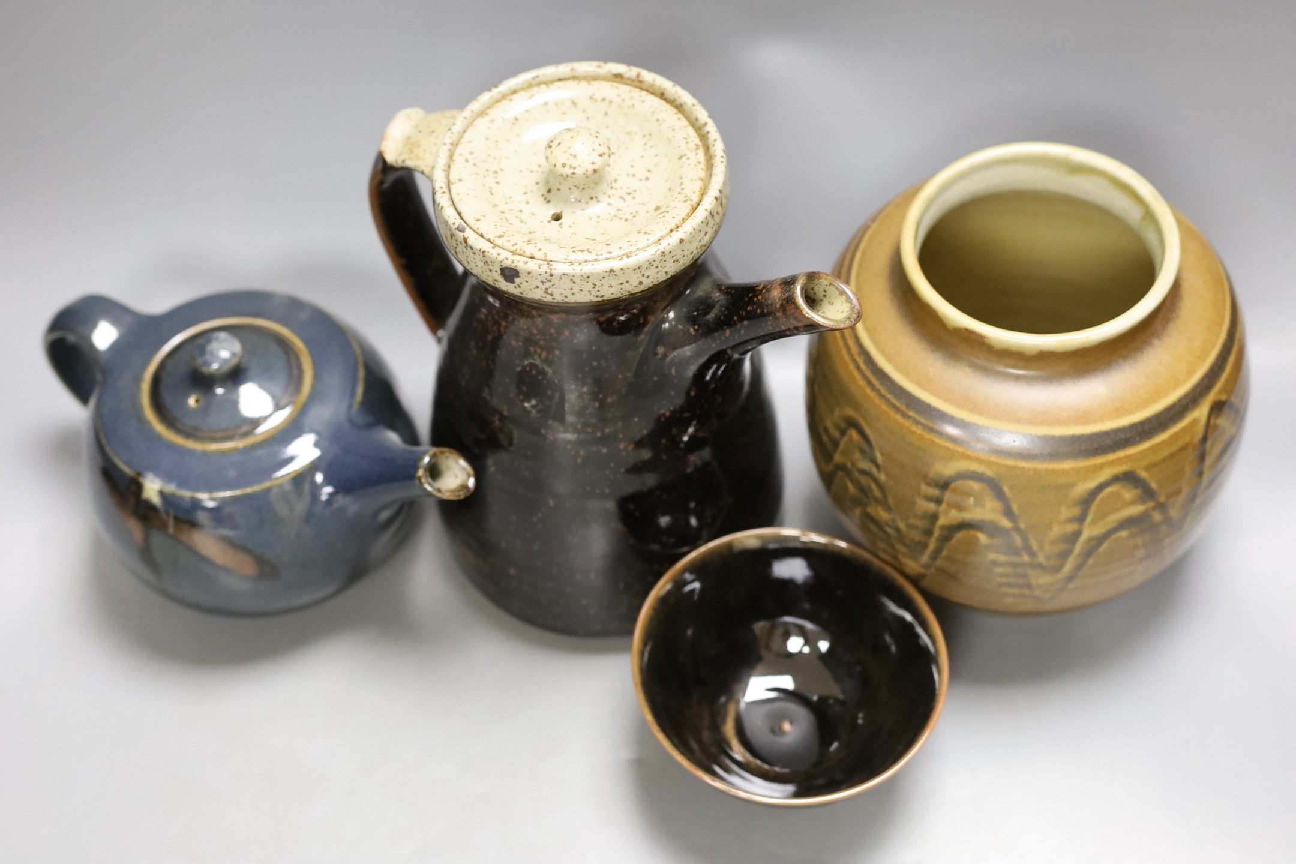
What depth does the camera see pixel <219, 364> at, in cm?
The camera is 77.9 centimetres from pixel <219, 364>.
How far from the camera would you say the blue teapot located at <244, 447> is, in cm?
I'd say 77.5 centimetres.
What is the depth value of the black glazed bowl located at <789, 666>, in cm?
About 80.5 centimetres.
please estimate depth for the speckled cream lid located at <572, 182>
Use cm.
About 70.1 centimetres from the camera.
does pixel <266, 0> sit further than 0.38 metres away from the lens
Yes.
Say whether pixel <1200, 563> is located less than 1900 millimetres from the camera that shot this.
Yes.
